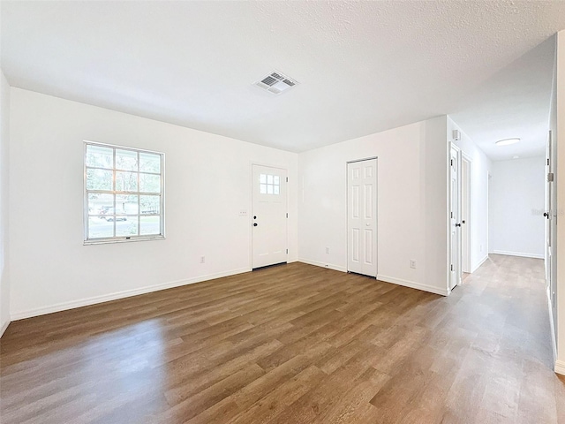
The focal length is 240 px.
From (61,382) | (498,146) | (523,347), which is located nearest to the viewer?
(61,382)

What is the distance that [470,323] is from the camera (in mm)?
2561

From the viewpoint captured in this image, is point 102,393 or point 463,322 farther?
point 463,322

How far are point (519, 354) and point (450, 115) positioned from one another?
2934 mm

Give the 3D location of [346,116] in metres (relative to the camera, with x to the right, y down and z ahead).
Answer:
(0.92, -1.38, 3.40)

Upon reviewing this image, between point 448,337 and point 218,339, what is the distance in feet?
7.25

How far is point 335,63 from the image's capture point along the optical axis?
213cm

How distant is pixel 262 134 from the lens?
14.0 feet

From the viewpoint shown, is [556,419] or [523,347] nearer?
[556,419]

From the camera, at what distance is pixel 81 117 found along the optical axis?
9.87 ft

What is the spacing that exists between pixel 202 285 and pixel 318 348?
239 centimetres

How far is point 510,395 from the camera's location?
5.16 feet

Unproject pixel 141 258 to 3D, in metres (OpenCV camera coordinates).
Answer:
(-2.08, 0.68, 3.47)

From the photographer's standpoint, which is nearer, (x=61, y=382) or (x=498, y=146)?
(x=61, y=382)

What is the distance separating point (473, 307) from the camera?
9.73 feet

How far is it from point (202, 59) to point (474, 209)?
5.48m

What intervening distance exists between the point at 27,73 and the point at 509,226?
9.66 m

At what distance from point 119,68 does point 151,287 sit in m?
2.85

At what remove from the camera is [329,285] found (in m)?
3.84

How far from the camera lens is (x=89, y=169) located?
311 cm

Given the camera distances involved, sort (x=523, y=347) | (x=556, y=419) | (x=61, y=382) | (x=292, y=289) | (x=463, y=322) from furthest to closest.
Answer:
1. (x=292, y=289)
2. (x=463, y=322)
3. (x=523, y=347)
4. (x=61, y=382)
5. (x=556, y=419)

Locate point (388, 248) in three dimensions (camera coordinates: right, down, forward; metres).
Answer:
(1.82, 0.63, 4.04)

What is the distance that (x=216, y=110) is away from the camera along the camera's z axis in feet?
10.5
